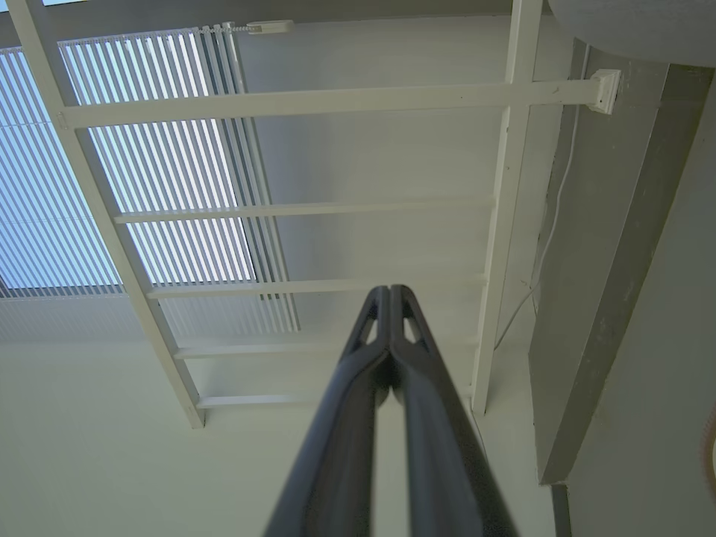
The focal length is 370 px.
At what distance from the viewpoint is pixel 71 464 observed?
110.4 centimetres

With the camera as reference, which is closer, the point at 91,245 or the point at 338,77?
the point at 338,77

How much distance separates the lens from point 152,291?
905 mm

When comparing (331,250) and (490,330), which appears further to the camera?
(331,250)

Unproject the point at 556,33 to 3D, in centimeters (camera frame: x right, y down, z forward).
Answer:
(44.9, -53.2, 77.4)

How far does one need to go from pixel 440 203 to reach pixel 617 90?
369mm

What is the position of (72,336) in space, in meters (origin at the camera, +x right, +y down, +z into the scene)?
(-1.008, 0.242, 1.314)

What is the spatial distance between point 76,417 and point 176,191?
33.78 inches

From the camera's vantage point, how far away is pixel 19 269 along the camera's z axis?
119.7cm

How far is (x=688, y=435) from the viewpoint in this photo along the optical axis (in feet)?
1.839

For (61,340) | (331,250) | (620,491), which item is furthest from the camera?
(61,340)

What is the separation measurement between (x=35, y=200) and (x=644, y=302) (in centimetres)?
155.5

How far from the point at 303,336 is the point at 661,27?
1.059 meters

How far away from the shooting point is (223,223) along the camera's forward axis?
3.018 feet

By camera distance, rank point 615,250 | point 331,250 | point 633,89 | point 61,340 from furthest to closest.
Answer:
point 61,340 > point 331,250 > point 615,250 > point 633,89

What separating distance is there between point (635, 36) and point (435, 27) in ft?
2.172

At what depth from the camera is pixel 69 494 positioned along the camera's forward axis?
1065 mm

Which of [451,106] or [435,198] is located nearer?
[451,106]

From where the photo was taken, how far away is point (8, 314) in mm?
1272

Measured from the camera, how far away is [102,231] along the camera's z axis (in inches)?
31.57

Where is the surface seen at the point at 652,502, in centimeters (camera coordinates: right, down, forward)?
(57.3, 45.7, 65.0)

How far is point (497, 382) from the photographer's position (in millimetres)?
1077

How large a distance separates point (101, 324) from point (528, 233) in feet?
4.688
